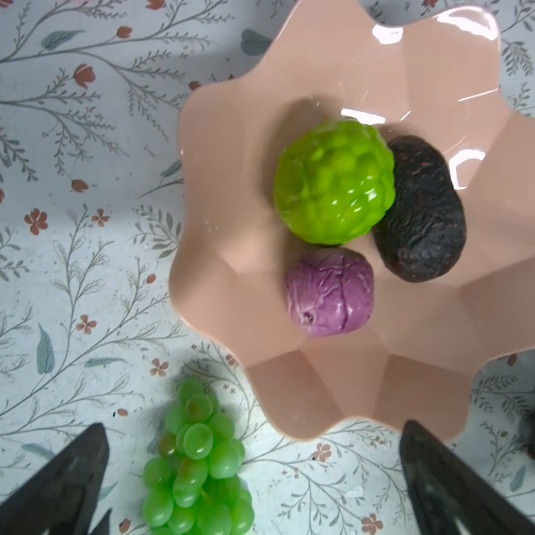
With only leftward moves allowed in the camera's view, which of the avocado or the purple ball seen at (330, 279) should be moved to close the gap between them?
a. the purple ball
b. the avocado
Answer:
b.
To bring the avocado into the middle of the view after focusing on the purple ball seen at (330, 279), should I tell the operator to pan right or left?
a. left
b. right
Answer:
b.
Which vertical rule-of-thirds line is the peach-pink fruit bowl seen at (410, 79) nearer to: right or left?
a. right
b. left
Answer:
a.
